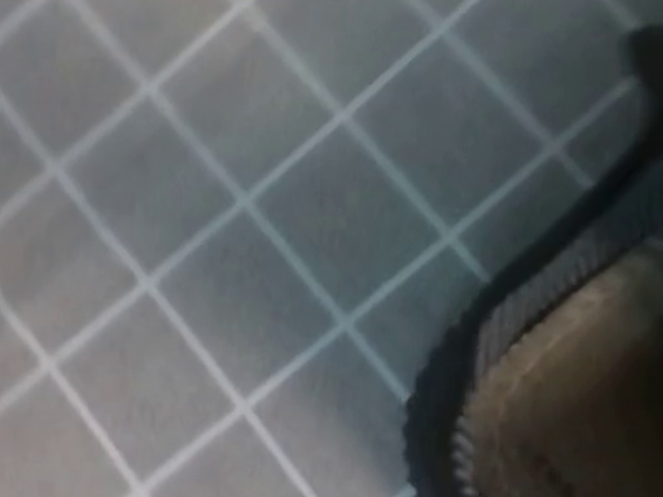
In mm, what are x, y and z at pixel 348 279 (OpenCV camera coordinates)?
(5, 9, 285)

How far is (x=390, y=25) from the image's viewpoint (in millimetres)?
292

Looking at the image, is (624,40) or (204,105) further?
(204,105)

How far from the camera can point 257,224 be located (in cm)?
29.4

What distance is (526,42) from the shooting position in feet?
0.925

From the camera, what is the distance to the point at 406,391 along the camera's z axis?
27.8 cm

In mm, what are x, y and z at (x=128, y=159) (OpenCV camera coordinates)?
(-61, -27, 306)

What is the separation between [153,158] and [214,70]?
3.2cm

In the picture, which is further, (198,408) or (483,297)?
(198,408)

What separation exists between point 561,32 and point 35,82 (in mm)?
160

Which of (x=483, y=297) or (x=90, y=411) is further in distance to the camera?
(x=90, y=411)

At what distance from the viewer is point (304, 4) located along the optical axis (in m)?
0.299

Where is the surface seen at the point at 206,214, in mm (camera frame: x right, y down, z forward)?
(-37, -10, 298)

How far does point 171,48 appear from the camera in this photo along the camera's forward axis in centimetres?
30.7

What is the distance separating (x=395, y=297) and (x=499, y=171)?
0.046 m

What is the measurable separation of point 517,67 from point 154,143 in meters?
0.110

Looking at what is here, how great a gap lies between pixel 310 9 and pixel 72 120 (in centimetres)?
8.1

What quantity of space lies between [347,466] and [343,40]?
12.3 cm

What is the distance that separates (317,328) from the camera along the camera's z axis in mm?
286

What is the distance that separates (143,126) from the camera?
0.306m

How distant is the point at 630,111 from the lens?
0.897ft
